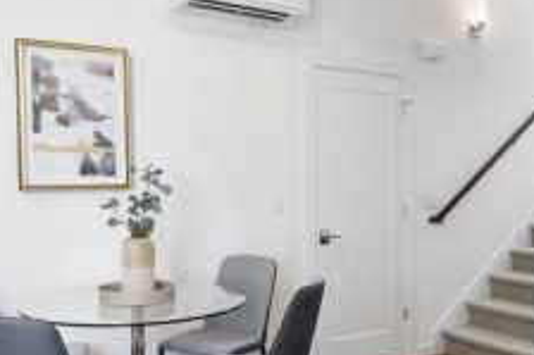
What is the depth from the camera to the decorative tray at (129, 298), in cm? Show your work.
Edges: (97, 295), (175, 292)
True size across the view ≈ 34.0 cm
Size in pixels = √((175 - 97)² + (295 - 292)²) = 78 px
Focal length ≈ 630 px
Depth = focal length × true size / size in pixels = 630 × 34.0 / 78 = 274.6 cm
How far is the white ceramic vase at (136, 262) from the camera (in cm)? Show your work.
Edges: (138, 237), (138, 294)
True size across the view ≈ 25.3 cm
Size in pixels = 294 - 237 = 57 px
Depth = focal length × true size / size in pixels = 630 × 25.3 / 57 = 279.6 cm
